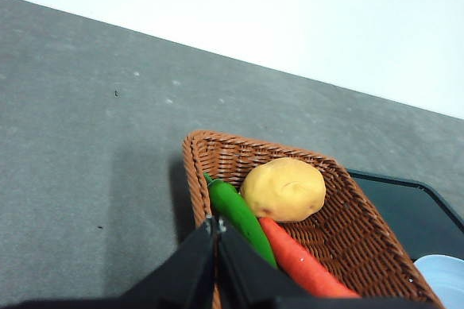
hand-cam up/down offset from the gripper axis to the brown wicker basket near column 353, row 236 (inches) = 5.1 down
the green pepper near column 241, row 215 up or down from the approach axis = down
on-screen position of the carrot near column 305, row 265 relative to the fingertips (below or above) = below
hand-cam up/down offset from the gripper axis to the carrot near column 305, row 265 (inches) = 4.7 down
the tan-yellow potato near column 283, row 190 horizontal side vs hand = right
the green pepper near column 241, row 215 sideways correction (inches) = 0.9 to the right
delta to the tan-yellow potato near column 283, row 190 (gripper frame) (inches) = 2.5 to the right, 3.0 down, 7.5 forward
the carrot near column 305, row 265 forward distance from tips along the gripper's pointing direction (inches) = 5.3
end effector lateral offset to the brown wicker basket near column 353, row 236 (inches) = 5.4 to the right
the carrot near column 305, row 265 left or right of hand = right
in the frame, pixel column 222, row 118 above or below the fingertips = above
